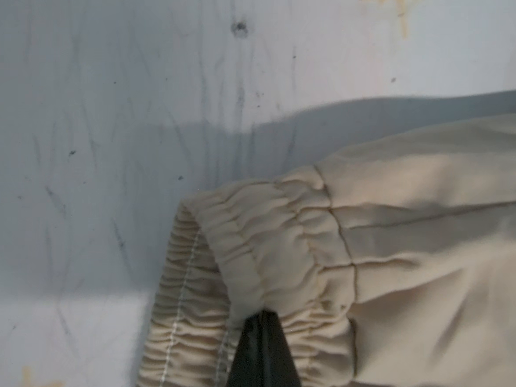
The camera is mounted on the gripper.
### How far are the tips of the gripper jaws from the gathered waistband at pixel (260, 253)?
2.2 cm.

